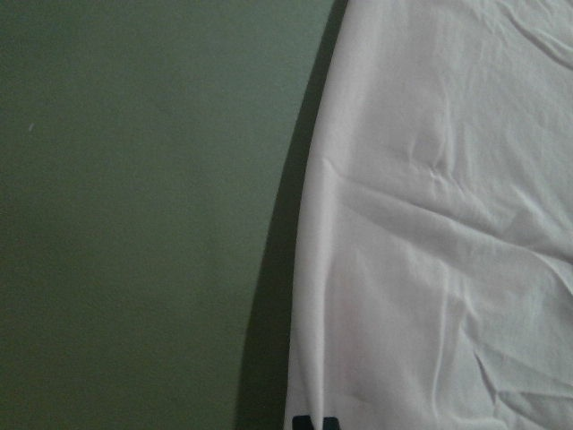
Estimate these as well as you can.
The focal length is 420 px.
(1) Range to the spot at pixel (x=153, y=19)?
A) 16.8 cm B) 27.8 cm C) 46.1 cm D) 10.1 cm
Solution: A)
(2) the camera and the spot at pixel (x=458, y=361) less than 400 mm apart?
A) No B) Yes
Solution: B)
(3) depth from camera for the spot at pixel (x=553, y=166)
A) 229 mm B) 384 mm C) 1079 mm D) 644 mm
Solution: A)
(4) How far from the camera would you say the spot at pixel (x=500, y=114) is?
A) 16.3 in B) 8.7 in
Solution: B)
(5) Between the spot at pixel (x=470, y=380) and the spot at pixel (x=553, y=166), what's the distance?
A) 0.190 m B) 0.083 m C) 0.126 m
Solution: C)
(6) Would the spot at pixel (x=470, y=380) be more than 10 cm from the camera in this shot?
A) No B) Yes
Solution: B)
